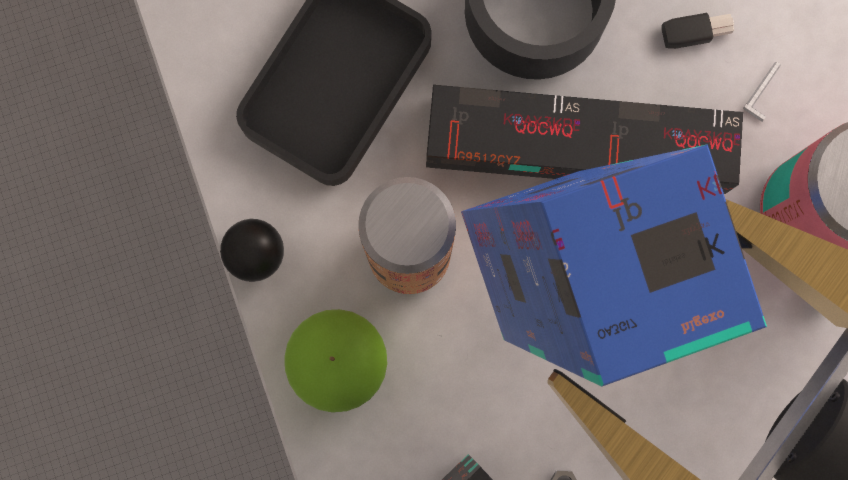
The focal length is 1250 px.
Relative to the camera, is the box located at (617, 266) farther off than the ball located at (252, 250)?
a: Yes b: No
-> b
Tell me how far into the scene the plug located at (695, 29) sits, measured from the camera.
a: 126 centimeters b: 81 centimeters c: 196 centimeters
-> b
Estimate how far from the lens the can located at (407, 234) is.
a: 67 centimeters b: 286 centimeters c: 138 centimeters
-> a
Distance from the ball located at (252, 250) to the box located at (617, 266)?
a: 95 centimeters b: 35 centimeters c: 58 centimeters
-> b
